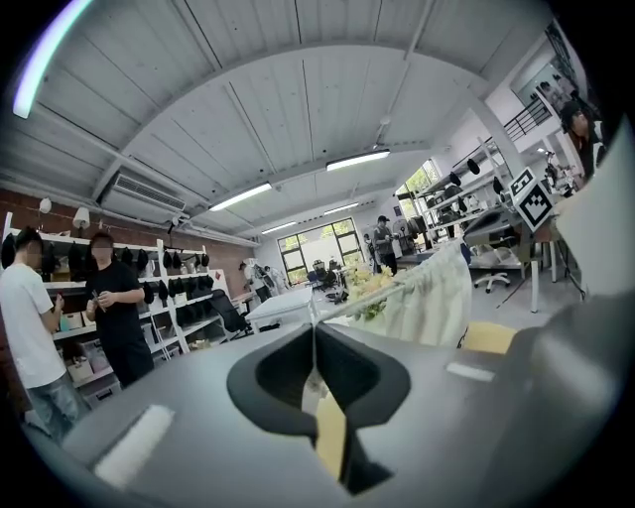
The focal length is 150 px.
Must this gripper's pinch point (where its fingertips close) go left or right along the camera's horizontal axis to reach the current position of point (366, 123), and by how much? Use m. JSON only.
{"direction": "right", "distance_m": 0.840}

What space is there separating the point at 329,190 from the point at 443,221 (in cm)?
289.9

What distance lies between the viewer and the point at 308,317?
1274mm

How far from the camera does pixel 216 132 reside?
1.368 meters

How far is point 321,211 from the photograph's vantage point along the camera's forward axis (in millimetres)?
4774

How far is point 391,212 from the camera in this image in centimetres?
490.4

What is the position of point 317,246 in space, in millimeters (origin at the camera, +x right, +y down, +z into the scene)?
(165, -141, 4977)

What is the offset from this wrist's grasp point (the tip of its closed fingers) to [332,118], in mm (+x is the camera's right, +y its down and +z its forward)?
(273, -1923, 1583)

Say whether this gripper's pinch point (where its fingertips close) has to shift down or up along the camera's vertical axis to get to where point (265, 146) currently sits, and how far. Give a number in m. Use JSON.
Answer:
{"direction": "up", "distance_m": 1.609}

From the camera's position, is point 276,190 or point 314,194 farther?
point 314,194

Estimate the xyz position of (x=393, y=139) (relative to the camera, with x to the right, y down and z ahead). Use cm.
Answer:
(158.4, -220.0, 233.3)

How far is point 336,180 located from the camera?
3542 millimetres

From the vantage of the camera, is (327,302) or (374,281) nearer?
(374,281)

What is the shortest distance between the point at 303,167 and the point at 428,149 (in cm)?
285.0

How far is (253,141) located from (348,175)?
2.413 m

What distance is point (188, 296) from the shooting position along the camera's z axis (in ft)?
6.517

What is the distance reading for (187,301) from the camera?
1904 millimetres

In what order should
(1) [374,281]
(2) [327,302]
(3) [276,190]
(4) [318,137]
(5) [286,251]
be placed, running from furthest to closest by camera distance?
(5) [286,251] → (2) [327,302] → (3) [276,190] → (4) [318,137] → (1) [374,281]

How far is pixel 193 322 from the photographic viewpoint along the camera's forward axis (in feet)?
6.576

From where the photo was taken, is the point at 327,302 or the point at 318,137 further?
the point at 327,302

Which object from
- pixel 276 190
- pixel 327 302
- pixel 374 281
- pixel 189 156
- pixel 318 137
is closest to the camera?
pixel 374 281

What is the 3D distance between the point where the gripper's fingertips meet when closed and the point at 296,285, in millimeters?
5003

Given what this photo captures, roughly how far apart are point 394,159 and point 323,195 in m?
2.152

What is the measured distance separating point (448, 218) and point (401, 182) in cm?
246.7

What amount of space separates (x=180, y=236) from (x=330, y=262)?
13.942ft

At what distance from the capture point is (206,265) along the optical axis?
8.393 ft

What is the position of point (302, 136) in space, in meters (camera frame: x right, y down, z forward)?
(-0.163, -1.720, 1.920)
